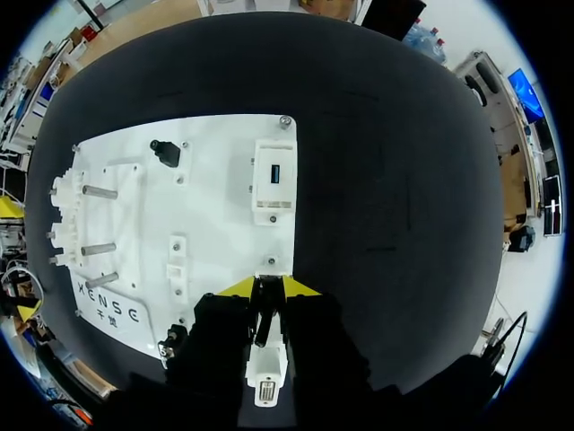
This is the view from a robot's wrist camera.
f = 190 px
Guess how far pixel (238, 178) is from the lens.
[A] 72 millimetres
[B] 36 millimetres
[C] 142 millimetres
C
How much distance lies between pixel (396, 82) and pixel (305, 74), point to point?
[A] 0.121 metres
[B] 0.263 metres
A
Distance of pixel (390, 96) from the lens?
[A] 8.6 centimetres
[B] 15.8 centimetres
B
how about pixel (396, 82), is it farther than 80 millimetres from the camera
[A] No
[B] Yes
B
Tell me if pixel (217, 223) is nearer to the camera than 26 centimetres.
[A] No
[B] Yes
B
